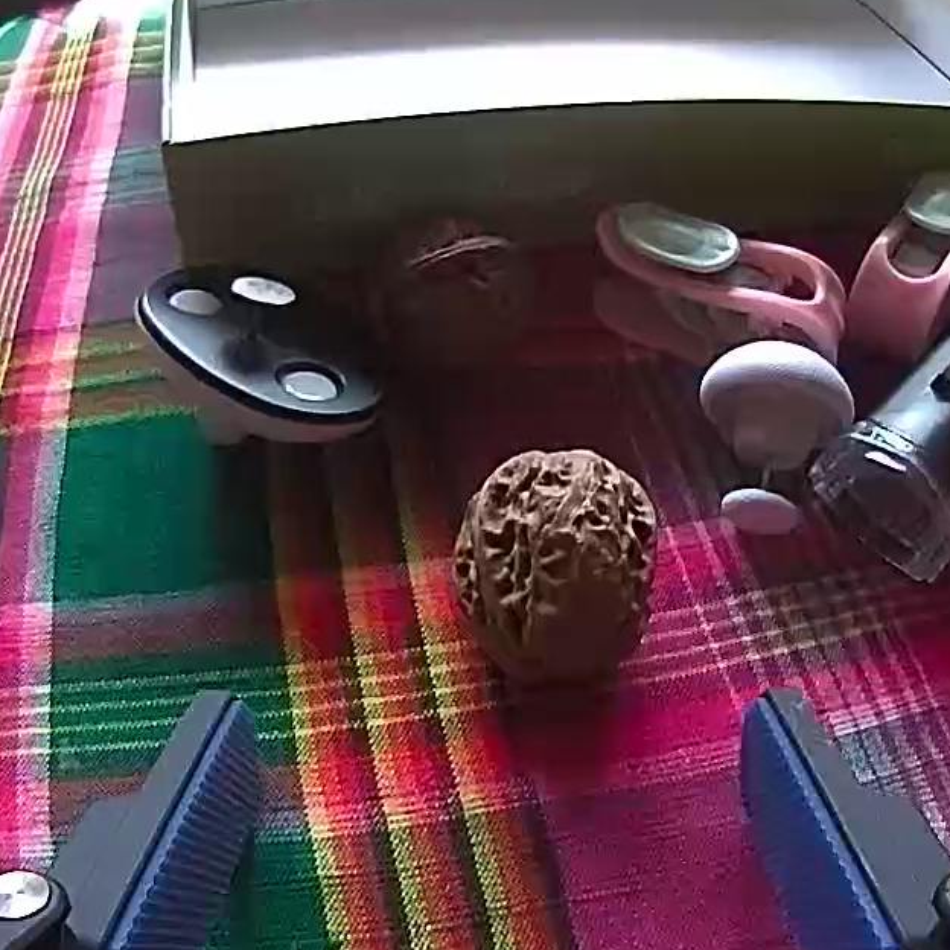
Which way must the brown walnut move to reach the black disc gadget, left or right?
=> Left.
Would the robot find the brown walnut narrow enough for its fingers, which open to 60 millimeters? Yes or no?
=> Yes.
With the black disc gadget as the fixed target, is the brown walnut moved down or up in the image?
=> Up.
